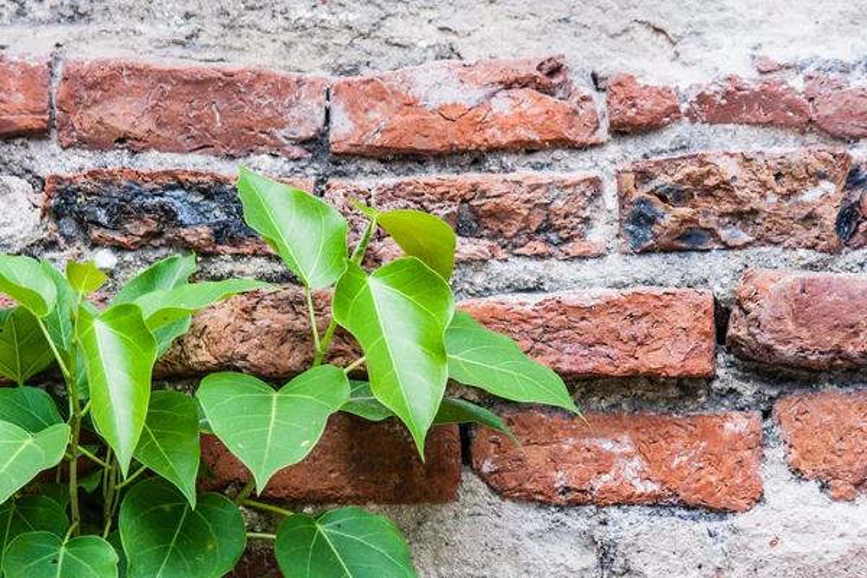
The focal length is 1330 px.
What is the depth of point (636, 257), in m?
1.043
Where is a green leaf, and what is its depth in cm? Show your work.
Pixel: (400, 335)
Opposite edges: (382, 268), (422, 454)
Size in the image = √((422 - 382)² + (454 - 268)²) = 190 px
Physical size ≈ 12.3 cm
Depth = focal length · physical size / size in the image = 1330 · 12.3 / 190 = 86.1 cm
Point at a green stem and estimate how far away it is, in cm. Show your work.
Pixel: (312, 317)
Opposite edges: (305, 285), (318, 351)
Size in the image = √((318 - 305)² + (351 - 285)²) = 67 px
Physical size ≈ 4.9 cm
Depth = focal length · physical size / size in the image = 1330 · 4.9 / 67 = 97.3 cm
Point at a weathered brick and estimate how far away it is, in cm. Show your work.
Pixel: (624, 458)
Opposite edges: (474, 455), (760, 461)
Size in the image = √((760 - 474)² + (461 - 455)²) = 286 px
Physical size ≈ 21.9 cm
Depth = focal length · physical size / size in the image = 1330 · 21.9 / 286 = 101.8 cm
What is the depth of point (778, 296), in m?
1.005
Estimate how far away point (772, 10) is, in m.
1.083
